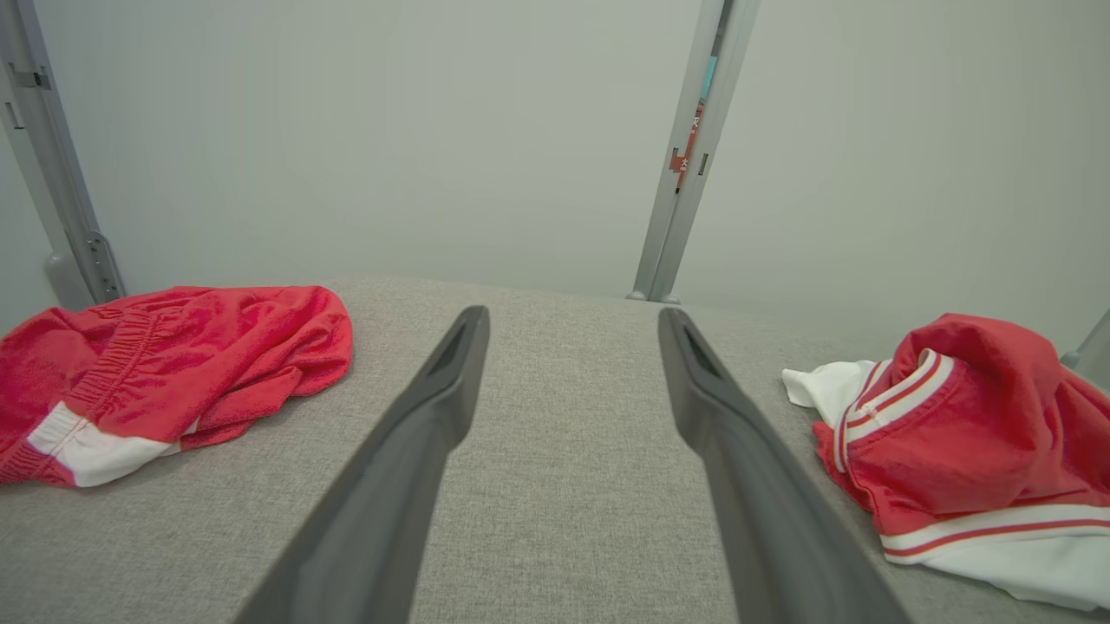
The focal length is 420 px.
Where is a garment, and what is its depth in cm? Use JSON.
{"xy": [961, 432], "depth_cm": 22.8}
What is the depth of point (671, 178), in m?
0.693
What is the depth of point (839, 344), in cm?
44.2
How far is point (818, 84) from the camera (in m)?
0.630
